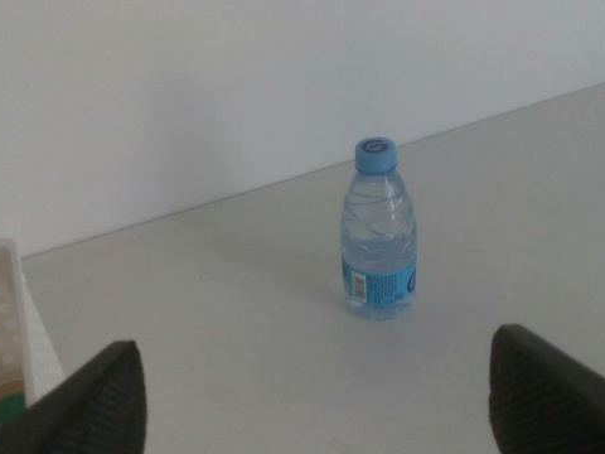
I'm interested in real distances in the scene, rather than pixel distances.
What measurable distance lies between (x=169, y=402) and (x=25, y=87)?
321mm

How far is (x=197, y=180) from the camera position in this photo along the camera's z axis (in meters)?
0.658

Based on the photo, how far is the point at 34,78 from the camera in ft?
1.761

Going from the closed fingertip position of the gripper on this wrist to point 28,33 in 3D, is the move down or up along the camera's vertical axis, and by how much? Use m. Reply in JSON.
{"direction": "up", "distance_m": 0.204}

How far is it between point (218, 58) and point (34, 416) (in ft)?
1.780

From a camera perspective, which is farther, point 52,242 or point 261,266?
point 52,242

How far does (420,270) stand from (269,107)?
0.816ft

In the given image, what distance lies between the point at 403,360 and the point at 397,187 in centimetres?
14.3

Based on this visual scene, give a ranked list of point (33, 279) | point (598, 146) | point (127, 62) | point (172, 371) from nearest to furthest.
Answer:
point (172, 371) → point (127, 62) → point (33, 279) → point (598, 146)

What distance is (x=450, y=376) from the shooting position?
451 millimetres

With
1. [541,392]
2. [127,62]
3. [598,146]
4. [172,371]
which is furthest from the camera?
[598,146]

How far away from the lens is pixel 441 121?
0.739 m

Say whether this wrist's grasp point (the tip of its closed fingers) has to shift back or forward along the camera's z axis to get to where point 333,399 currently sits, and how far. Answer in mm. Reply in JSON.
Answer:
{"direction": "forward", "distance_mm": 328}

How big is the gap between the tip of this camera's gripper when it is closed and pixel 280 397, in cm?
35.1

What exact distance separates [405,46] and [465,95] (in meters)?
0.122

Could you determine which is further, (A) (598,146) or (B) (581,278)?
(A) (598,146)

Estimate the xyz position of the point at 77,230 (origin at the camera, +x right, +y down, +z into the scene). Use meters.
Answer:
(-0.251, 0.004, 0.641)

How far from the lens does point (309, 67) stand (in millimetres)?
629

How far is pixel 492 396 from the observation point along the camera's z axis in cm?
11.9

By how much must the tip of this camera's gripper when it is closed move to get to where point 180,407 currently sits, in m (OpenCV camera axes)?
(-0.101, 0.113, 0.337)

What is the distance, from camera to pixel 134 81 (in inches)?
22.43

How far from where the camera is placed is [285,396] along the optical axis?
45.4 centimetres

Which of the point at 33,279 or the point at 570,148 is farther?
the point at 570,148

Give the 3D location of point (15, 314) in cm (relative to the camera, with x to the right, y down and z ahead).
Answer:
(-22.2, 6.8, 44.6)

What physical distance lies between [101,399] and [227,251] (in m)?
0.509

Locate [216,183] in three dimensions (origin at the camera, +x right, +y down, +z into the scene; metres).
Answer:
(-0.101, -0.051, 0.669)

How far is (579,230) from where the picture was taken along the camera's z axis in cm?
56.2
